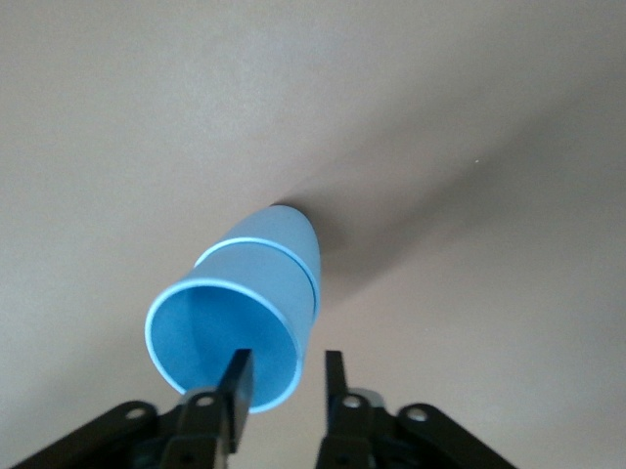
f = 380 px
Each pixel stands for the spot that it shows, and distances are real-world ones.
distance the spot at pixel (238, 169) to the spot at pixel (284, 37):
10.5 cm.
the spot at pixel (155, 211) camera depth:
32.9 cm.
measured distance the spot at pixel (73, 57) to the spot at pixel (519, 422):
51.2 cm.
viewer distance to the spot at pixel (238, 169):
30.9 cm.
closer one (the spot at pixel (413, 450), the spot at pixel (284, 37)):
The spot at pixel (413, 450).
